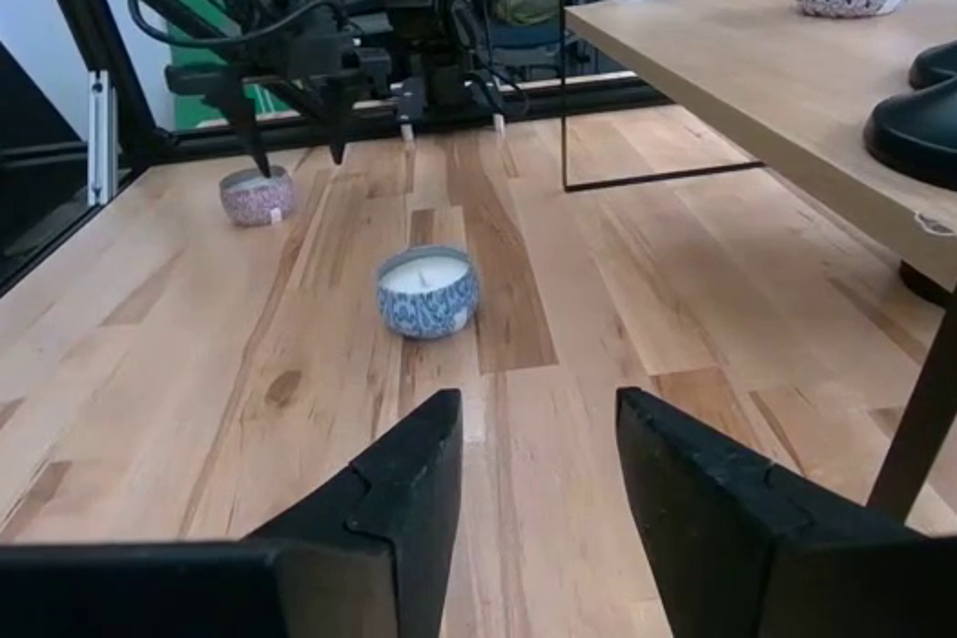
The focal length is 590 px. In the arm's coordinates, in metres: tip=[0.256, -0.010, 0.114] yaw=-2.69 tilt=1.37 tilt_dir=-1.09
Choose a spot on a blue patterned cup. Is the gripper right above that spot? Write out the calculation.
Blue patterned cup: at (427, 279)
Where the gripper would land: below the image
Error right in the image: about -0.063 m
Error up in the image: about 0.232 m
Image right, in the arm's axes = (cos(yaw), sin(yaw)) = (cos(-2.69), sin(-2.69)) = (-0.900, -0.436)
Image up, in the arm's axes = (-sin(yaw), cos(yaw)) = (0.436, -0.900)
Move = error right * image right + error up * image up = -0.063 * (-0.900, -0.436) + 0.232 * (0.436, -0.900) = (0.158, -0.181) m
New position = tip + move = (0.256, -0.010) + (0.158, -0.181) = (0.414, -0.191) m
Distance to move = sqrt(0.158^2 + (-0.181)^2) = 0.240 m
Lined up (within 0.02 m)? 0.240 >= 0.02, so no
